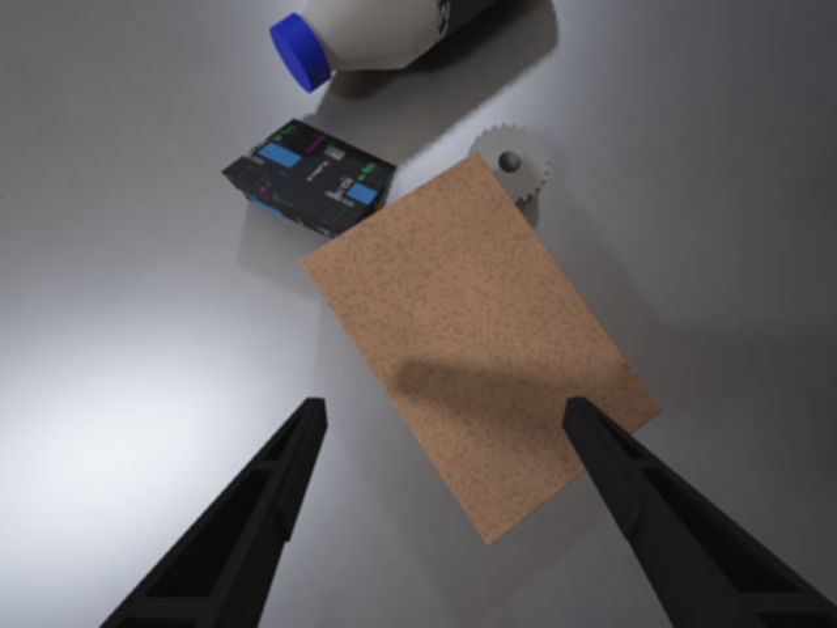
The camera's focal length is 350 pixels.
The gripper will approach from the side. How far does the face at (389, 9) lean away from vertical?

~34 deg

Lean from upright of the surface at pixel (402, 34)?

~13 deg

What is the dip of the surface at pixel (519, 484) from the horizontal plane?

~0 deg

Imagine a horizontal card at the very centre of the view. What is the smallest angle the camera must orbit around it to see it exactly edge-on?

~83 deg

